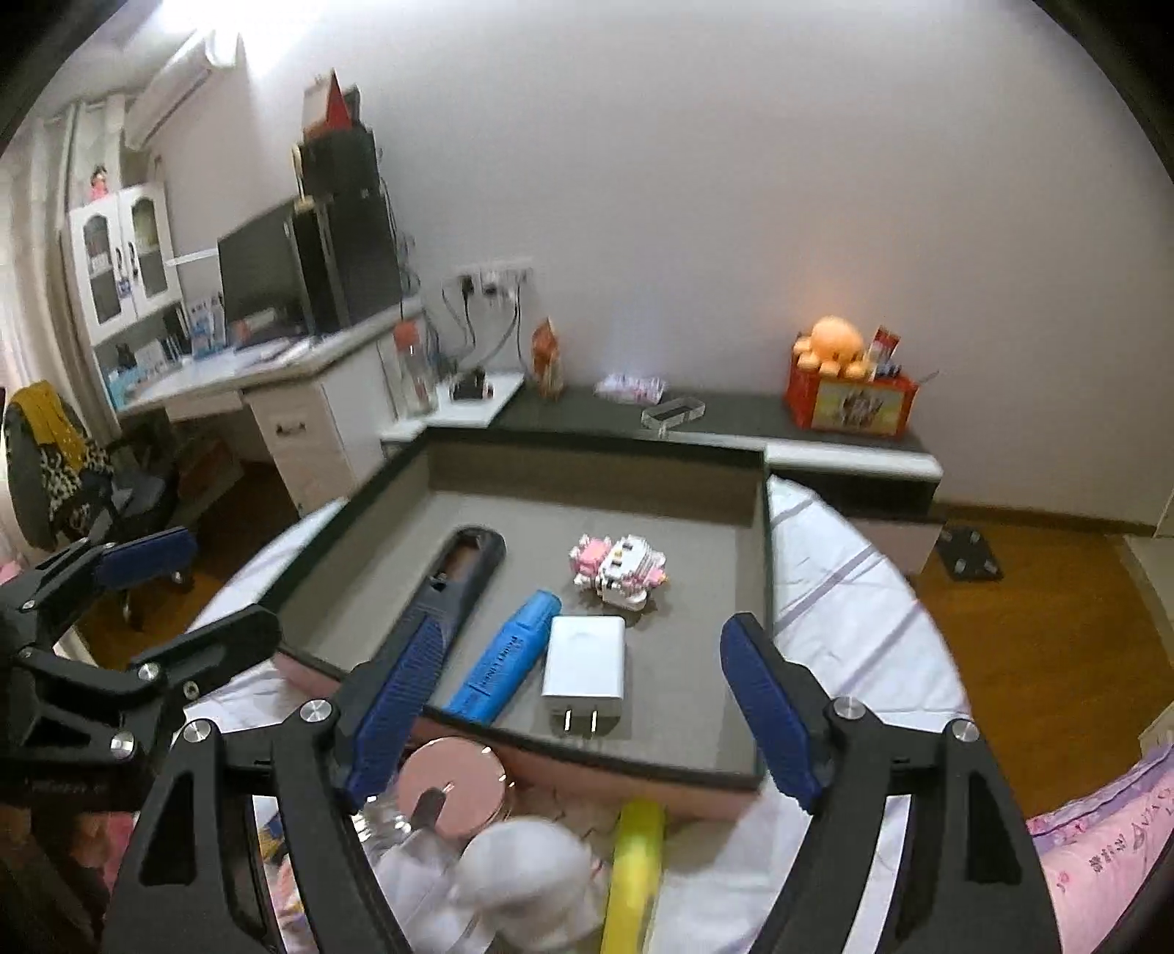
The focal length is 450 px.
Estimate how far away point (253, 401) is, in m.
0.934
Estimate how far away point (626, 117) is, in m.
0.837
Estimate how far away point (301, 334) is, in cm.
109.5
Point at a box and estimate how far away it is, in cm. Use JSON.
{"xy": [821, 402], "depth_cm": 99.4}
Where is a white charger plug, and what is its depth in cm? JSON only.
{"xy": [585, 654], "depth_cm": 21.8}
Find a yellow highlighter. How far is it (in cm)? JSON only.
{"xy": [642, 820], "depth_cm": 15.3}
